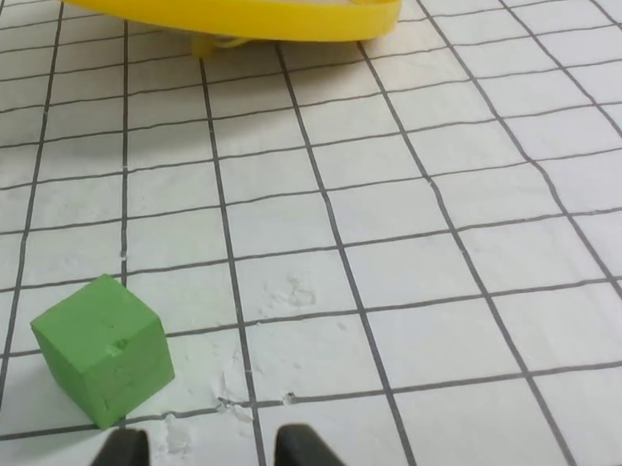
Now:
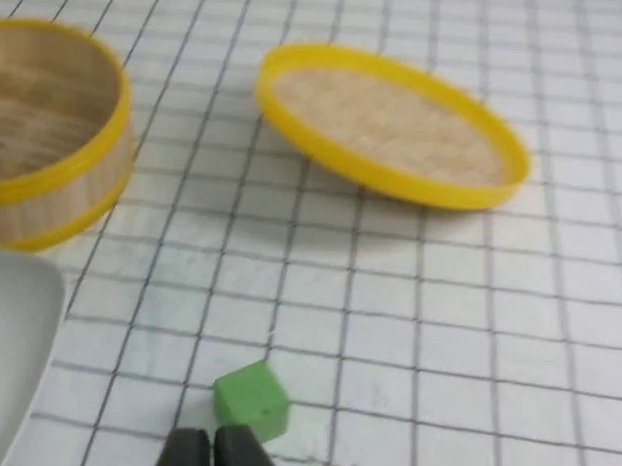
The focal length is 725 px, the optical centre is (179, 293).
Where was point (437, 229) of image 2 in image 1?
[313, 91]
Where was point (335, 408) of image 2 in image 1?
[241, 325]
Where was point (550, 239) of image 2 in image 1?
[456, 65]
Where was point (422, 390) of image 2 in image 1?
[355, 269]
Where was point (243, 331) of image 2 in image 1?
[82, 265]
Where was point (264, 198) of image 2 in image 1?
[81, 114]
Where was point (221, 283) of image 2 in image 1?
[39, 217]
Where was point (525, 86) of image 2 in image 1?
out of view
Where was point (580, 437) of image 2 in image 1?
[605, 267]
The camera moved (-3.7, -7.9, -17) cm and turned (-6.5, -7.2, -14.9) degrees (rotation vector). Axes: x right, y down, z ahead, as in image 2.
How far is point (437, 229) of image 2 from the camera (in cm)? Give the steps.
In image 1: (313, 91)
Lens distortion: small
Without the rotation = (313, 91) rotated by (6.5, 7.2, 14.9) degrees = (479, 48)
Parallax in y = 48 − 229 = -181 px
Pixels from centre = 48 − 293 = -245 px
Depth = (focal length × move down − pixels from centre × move ahead) / parallax = (725 × (-7.9) − (-245) × (-17)) / (-181) = (-5727.5 − 4165) / (-181) = -9892.5 / (-181) = 54.7 cm
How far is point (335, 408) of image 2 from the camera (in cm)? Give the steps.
In image 1: (241, 325)
Lens distortion: small
Without the rotation = (241, 325) rotated by (6.5, 7.2, 14.9) degrees = (333, 270)
Parallax in y = 270 − 408 = -138 px
Pixels from centre = 270 − 293 = -23 px
Depth = (focal length × move down − pixels from centre × move ahead) / parallax = (725 × (-7.9) − (-23) × (-17)) / (-138) = (-5727.5 − 391) / (-138) = -6118.5 / (-138) = 44.3 cm
